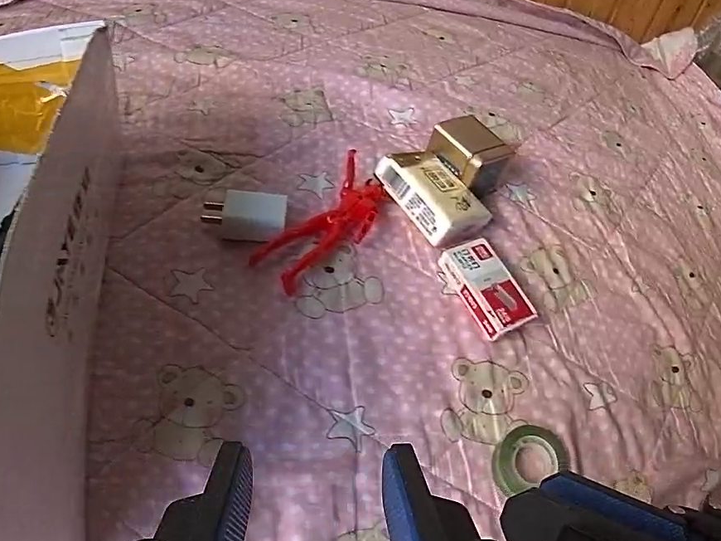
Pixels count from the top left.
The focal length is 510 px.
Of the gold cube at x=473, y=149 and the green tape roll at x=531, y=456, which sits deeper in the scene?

gold cube

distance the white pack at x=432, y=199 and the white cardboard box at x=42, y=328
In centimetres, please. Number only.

25.6

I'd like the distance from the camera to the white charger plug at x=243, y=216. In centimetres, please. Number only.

32.5

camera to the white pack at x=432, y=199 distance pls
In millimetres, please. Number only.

336

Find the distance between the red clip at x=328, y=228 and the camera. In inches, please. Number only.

13.6

